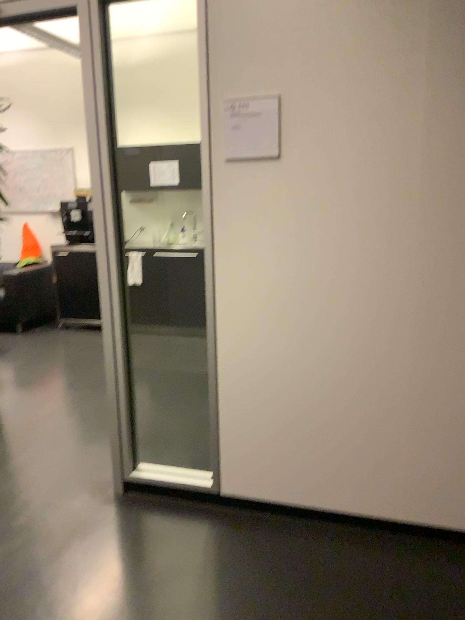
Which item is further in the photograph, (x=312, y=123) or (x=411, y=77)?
(x=312, y=123)

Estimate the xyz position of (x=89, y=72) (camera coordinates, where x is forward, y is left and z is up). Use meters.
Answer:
(2.04, 0.56, 0.91)

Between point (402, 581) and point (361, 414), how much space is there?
0.59 m

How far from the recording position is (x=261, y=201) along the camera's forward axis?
1.96 m

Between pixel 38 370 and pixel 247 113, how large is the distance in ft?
9.86

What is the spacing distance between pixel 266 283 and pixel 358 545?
3.54ft

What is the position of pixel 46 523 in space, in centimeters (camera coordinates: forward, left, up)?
(221, 79, -94)

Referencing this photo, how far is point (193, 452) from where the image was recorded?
110 inches

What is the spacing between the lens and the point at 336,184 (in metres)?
1.86

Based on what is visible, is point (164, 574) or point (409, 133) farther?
point (164, 574)

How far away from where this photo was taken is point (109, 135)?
2092 millimetres

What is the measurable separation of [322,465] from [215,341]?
2.18 ft

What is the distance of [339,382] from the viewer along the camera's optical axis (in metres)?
2.01

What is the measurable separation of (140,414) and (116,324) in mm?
1190

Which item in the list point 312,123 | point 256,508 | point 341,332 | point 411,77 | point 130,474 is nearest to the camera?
point 411,77

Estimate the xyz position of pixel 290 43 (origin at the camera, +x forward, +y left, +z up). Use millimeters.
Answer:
(1803, -207, 907)

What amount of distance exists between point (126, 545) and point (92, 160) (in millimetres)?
1549

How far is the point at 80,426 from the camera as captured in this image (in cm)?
315

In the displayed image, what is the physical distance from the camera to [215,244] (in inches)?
80.0

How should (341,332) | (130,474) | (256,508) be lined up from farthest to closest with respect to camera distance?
1. (130,474)
2. (256,508)
3. (341,332)

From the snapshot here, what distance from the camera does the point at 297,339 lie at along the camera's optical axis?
6.63ft

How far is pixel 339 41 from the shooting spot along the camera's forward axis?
176cm

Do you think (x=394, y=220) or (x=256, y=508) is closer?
(x=394, y=220)
